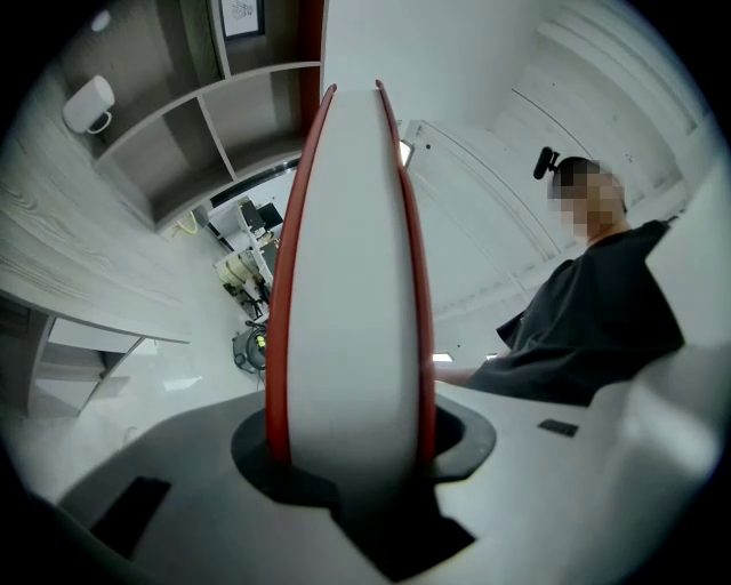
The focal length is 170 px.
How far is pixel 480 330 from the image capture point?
2475 millimetres

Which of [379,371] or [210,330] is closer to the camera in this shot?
[379,371]

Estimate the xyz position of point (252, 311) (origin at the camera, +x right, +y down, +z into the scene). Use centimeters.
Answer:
(-206.9, 34.1, 289.4)

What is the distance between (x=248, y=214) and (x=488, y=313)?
4.24 m

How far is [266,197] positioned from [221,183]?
11.389 feet

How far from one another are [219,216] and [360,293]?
161.60 inches

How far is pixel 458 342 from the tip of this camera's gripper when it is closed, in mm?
3620

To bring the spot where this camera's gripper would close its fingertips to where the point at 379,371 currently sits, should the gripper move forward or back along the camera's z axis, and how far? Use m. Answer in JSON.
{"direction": "back", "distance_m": 0.049}

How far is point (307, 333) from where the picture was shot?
63 millimetres

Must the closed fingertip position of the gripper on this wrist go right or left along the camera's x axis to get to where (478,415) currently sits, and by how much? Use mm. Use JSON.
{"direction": "right", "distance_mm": 38}

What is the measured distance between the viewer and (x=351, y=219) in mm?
74

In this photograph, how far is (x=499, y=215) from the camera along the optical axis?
4.755 feet

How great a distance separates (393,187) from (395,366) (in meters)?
0.08

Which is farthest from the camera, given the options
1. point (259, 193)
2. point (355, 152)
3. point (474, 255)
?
point (259, 193)

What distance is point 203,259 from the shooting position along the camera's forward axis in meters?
1.99

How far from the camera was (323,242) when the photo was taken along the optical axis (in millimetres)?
71

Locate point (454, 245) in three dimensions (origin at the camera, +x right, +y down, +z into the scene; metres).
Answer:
(1.234, -0.660, 2.164)

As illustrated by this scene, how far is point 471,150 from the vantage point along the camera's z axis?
127.5 centimetres

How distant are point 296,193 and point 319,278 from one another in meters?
0.05

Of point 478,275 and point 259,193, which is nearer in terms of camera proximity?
point 478,275

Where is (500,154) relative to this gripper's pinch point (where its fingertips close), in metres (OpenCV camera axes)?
(1.268, -1.346, 0.980)

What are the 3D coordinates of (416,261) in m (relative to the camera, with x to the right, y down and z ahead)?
(0.023, -0.014, 0.072)

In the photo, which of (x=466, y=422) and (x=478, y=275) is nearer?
(x=466, y=422)

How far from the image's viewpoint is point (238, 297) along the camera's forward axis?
8.507ft

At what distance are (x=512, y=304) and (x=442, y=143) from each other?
2.10 metres

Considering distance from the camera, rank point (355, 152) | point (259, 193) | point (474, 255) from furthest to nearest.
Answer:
point (259, 193), point (474, 255), point (355, 152)

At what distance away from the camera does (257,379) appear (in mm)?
1712
